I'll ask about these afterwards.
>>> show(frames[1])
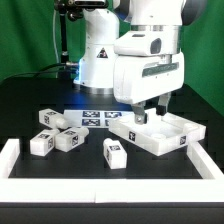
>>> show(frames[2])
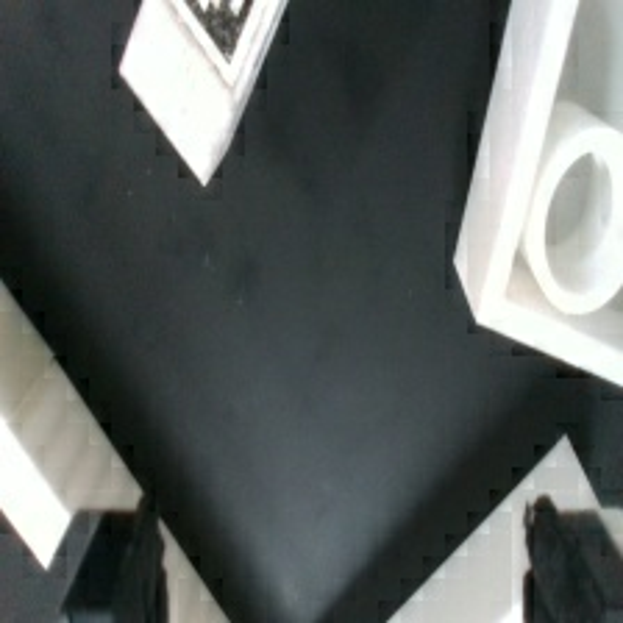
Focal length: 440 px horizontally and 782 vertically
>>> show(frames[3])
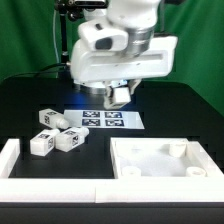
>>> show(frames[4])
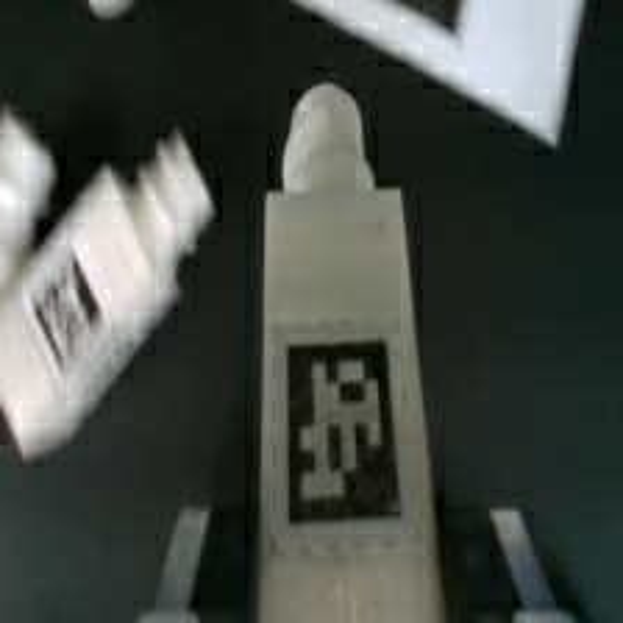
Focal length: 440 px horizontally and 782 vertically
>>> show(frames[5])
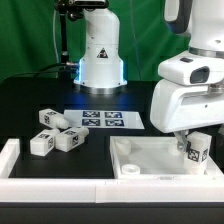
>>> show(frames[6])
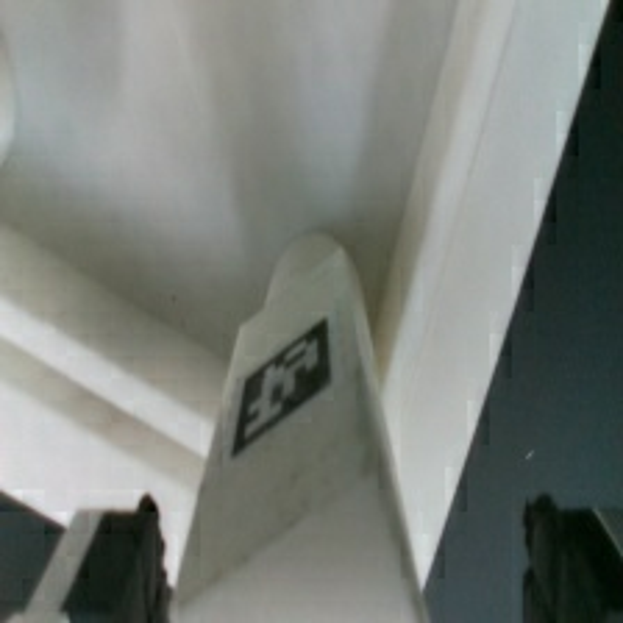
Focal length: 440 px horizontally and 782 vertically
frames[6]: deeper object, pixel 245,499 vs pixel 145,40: pixel 145,40
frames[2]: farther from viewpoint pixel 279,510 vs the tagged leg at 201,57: pixel 279,510
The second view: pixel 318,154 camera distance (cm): 16.0
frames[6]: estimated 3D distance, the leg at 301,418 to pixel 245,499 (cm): 1.2
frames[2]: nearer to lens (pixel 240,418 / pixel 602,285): pixel 602,285
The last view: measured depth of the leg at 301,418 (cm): 7.2
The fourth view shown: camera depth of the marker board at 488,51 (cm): 20.3
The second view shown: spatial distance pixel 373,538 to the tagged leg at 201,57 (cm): 13.1
